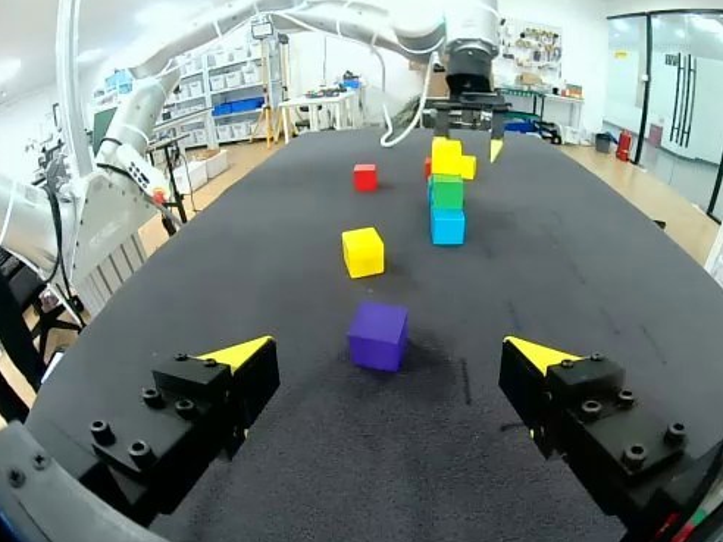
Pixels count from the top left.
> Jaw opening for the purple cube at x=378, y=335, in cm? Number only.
3
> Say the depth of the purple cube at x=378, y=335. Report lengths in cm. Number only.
17
